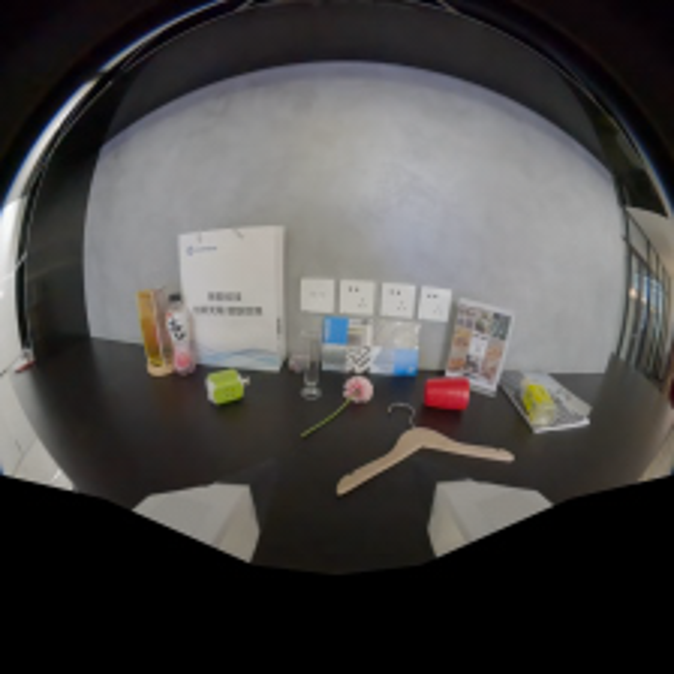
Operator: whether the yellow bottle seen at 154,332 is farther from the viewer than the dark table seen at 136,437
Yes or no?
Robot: yes
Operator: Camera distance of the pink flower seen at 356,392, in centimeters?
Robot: about 55 centimeters
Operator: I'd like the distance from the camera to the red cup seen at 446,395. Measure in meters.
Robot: about 0.49 meters
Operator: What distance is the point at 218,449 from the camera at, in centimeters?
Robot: about 38 centimeters
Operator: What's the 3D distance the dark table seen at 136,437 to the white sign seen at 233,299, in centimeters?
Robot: about 38 centimeters
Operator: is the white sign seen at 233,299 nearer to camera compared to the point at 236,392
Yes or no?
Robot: no
